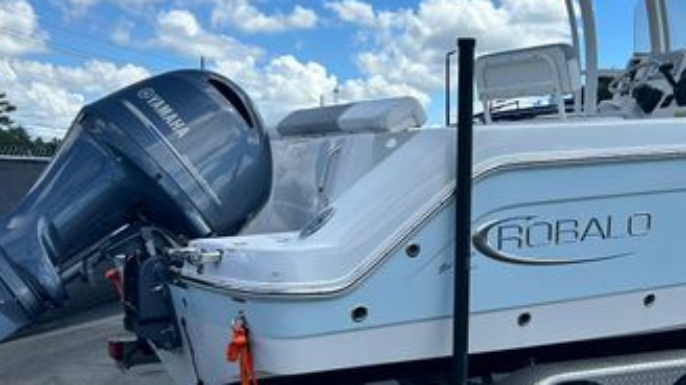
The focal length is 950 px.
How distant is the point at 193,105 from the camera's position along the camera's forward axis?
15.2 ft

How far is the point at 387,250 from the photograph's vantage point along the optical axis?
12.8ft

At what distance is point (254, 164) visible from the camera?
4.68m

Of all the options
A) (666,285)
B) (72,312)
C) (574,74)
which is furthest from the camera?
(72,312)

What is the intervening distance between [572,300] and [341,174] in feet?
4.06

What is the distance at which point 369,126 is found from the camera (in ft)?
14.7

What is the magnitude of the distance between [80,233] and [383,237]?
59.3 inches

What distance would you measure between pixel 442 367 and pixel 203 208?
1.33 metres

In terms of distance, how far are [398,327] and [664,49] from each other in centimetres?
339

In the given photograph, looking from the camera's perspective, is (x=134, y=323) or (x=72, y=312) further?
(x=72, y=312)

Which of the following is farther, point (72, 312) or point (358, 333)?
point (72, 312)

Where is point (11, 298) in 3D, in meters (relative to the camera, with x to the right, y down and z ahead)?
(-1.45, 0.46, 4.35)

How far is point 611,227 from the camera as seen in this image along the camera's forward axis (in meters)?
4.28

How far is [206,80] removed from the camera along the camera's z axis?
4.78 meters

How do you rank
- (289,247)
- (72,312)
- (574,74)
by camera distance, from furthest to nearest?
(72,312) > (574,74) > (289,247)

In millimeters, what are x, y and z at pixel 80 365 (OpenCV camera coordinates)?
(-2219, 1468, 8353)

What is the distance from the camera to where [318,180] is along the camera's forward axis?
4770mm

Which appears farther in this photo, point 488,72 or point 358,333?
point 488,72

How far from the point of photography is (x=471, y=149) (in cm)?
392

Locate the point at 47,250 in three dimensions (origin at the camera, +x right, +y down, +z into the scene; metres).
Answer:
(-1.32, 0.26, 4.44)

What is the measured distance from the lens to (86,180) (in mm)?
4538

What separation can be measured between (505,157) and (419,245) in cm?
53

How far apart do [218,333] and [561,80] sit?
8.08 feet
